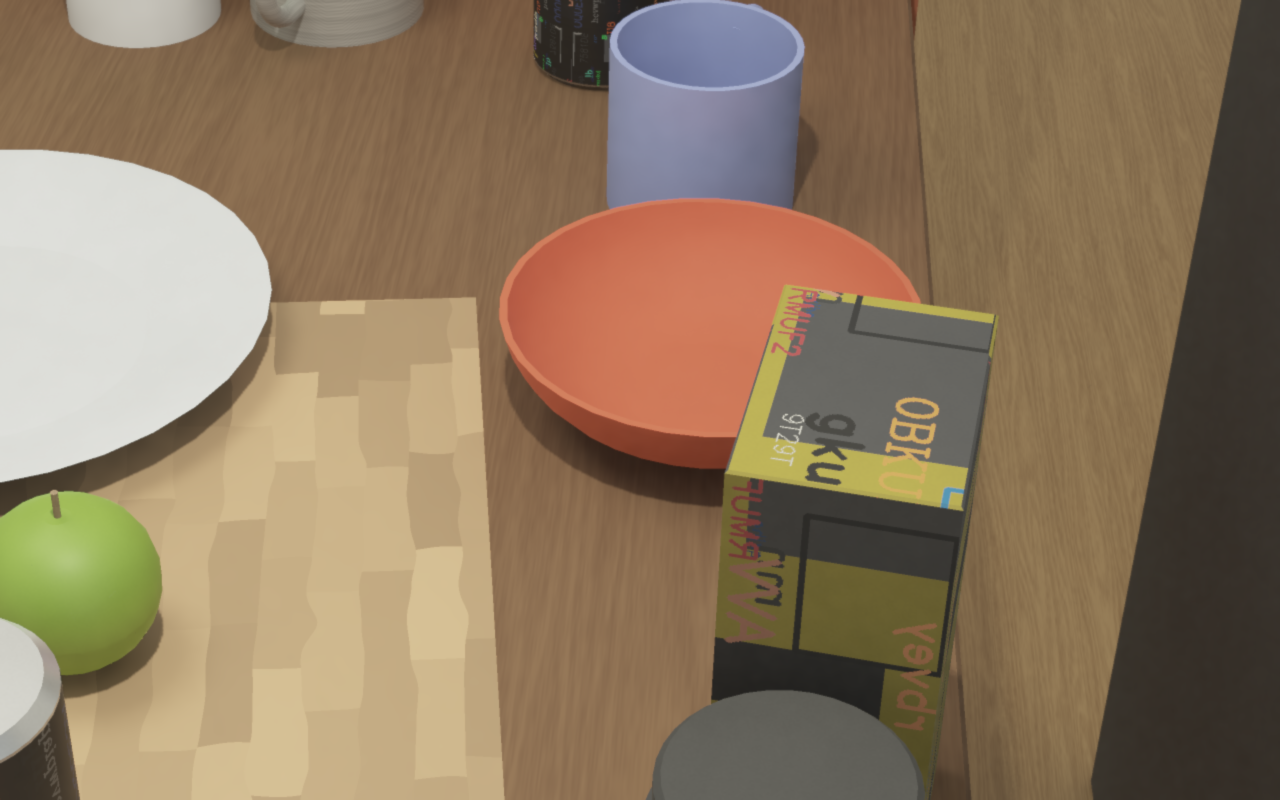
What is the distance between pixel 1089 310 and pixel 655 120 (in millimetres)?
1236

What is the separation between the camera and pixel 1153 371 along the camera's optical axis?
6.928ft

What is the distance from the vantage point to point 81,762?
0.787 meters

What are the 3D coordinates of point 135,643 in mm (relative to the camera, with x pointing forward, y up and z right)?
(812, -82, -170)

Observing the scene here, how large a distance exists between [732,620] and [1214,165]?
2.690 feet

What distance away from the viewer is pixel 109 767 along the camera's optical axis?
78.6 cm

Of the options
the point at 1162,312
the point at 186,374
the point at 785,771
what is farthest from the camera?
the point at 1162,312

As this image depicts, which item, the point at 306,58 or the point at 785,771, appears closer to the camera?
the point at 785,771

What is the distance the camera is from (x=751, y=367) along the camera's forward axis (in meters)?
0.971

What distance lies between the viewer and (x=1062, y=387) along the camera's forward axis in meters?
2.089

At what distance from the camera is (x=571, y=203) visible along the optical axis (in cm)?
107.7

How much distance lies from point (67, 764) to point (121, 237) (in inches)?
16.29

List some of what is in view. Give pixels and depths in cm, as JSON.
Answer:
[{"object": "box", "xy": [854, 508], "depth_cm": 62.4}, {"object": "bowl", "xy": [671, 316], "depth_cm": 99.3}]

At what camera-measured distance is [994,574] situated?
1.883 m

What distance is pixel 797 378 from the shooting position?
660 mm

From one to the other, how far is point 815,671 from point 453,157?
0.503 metres

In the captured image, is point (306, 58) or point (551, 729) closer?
point (551, 729)

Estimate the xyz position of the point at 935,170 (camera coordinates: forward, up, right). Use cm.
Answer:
(238.1, 22.7, 29.3)
